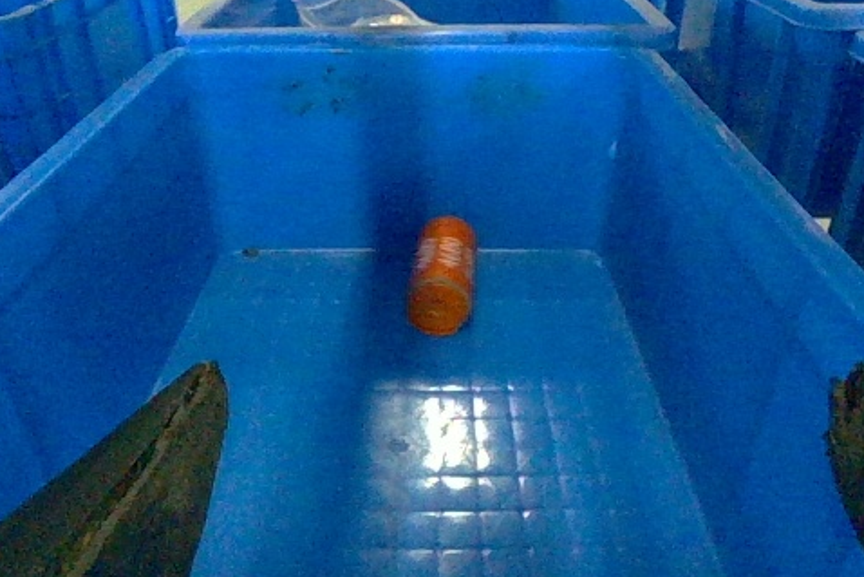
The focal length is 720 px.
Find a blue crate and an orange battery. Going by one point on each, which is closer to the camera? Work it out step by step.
Blue crate: at (555, 4), depth ≈ 86.2 cm
Orange battery: at (447, 248), depth ≈ 49.7 cm
Comparison: 49.7 < 86.2
Answer: orange battery
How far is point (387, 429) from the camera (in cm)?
41.1
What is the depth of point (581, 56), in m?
0.48
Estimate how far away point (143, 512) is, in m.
0.08
